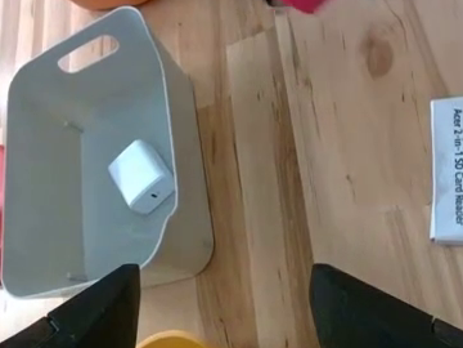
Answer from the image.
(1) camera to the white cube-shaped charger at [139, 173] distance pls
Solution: 32.7 centimeters.
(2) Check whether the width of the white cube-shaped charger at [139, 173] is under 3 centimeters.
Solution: No.
